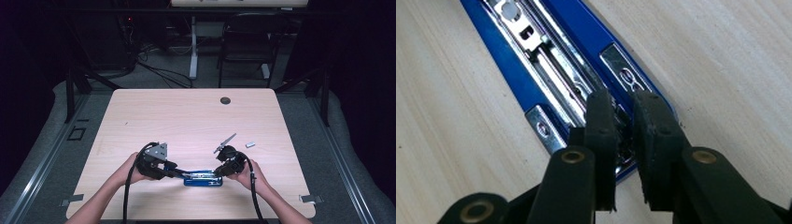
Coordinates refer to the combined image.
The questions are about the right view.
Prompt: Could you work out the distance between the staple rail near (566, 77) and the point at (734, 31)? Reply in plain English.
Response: About 8.2 centimetres, straight-line.

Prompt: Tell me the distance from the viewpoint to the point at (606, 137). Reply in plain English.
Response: Maybe 7.3 centimetres.

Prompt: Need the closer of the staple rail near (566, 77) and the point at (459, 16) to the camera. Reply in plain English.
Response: The closer one is the staple rail near (566, 77).

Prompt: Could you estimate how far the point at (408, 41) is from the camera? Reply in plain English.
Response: It's 16.5 centimetres away.

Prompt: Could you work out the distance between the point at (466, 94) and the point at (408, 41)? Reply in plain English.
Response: Around 5.3 centimetres, point to point.

